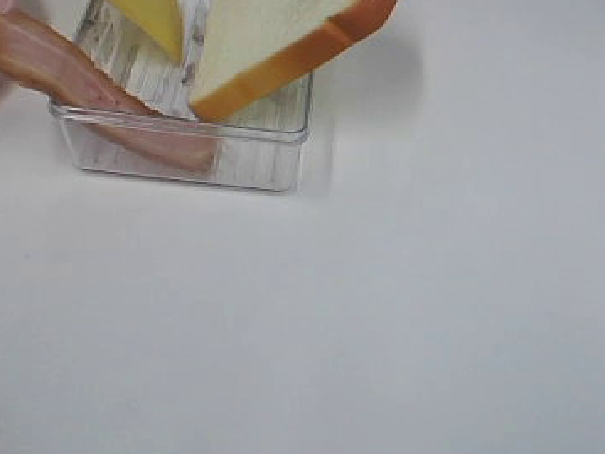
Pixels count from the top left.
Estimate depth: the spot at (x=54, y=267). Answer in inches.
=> 16.6
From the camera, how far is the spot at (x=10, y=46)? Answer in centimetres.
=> 41.7
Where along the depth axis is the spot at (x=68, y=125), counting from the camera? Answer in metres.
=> 0.429
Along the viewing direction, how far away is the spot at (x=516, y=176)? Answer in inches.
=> 18.8
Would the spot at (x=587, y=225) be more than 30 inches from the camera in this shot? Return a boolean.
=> false
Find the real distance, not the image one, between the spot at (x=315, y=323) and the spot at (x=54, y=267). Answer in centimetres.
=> 13.2
